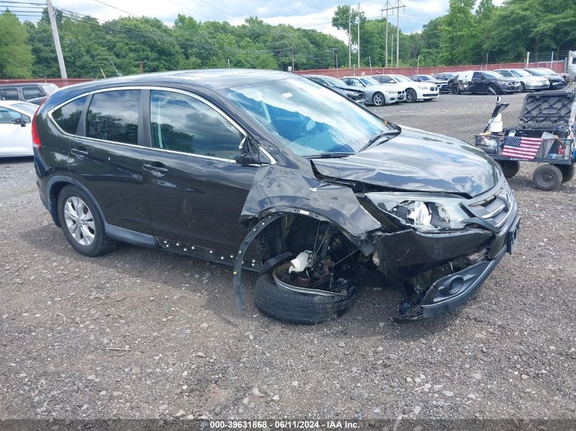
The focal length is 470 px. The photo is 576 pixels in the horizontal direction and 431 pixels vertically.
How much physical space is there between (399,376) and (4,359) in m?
2.78

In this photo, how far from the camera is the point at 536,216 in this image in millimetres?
5547

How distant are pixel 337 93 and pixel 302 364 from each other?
2944 millimetres

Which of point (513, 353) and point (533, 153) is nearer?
point (513, 353)

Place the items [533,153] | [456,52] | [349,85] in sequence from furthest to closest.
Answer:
[456,52] > [349,85] > [533,153]

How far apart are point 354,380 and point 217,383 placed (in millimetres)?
861

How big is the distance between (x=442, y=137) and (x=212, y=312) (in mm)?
2597

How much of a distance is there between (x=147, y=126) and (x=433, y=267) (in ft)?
8.89

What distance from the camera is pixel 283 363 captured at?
315cm

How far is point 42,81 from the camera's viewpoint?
31219mm

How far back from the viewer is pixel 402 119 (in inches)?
663

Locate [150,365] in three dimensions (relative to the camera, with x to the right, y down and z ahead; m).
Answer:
(-0.94, 1.03, 3.25)

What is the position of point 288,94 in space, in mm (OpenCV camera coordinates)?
(6, -1087, 4258)

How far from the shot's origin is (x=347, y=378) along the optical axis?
296cm

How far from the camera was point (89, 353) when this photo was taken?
343 centimetres

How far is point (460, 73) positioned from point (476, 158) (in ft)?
91.3

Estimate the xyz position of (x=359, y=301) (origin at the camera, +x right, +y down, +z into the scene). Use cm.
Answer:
(58, 70, 381)

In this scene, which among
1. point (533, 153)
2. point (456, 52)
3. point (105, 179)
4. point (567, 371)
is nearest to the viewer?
point (567, 371)

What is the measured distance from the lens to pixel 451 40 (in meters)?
69.4

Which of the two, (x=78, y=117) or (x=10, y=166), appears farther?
(x=10, y=166)

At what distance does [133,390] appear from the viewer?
9.86 ft

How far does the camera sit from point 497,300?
3.68 metres

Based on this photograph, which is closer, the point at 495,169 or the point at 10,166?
the point at 495,169
